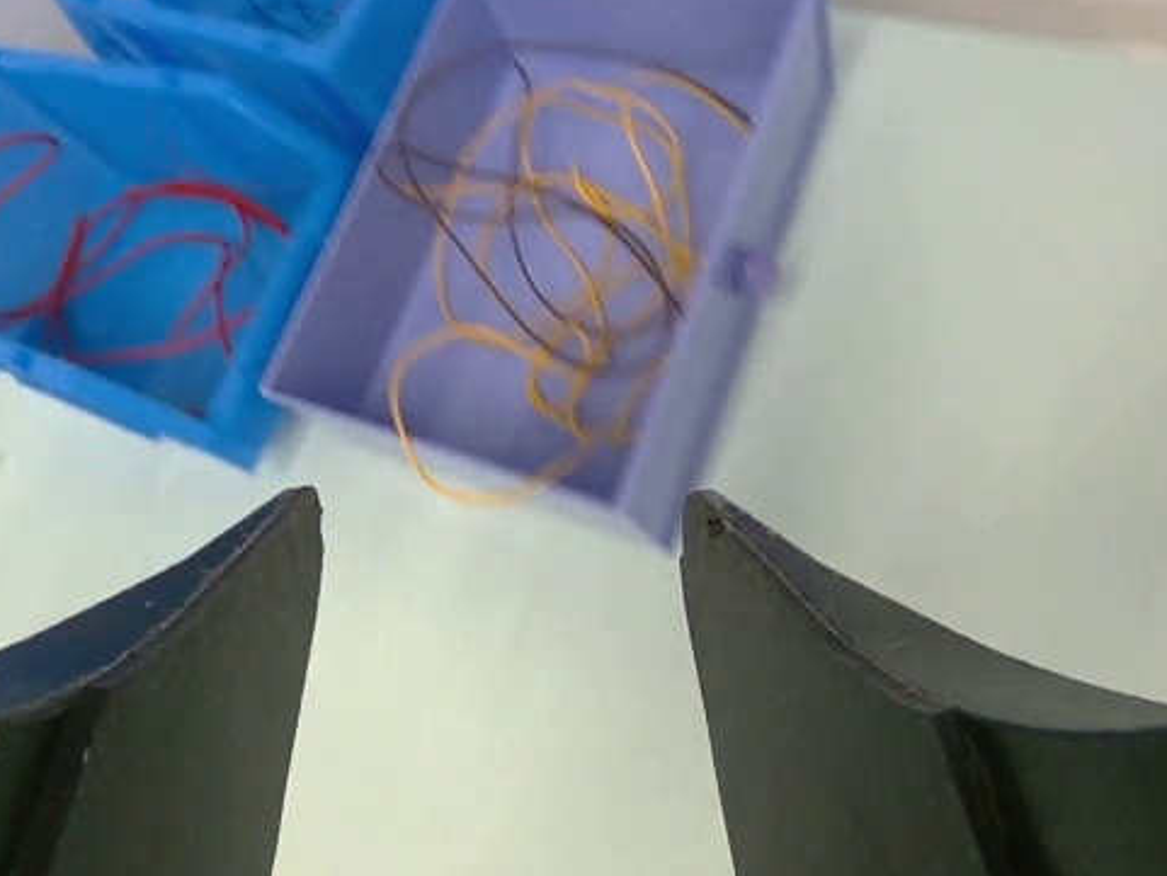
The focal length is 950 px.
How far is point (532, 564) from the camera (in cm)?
40.1
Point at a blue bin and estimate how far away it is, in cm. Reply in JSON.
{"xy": [120, 124], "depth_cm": 49.5}
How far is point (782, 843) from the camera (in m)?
0.095
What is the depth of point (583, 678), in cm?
37.6
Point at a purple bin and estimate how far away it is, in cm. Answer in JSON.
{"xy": [746, 32], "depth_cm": 40.6}
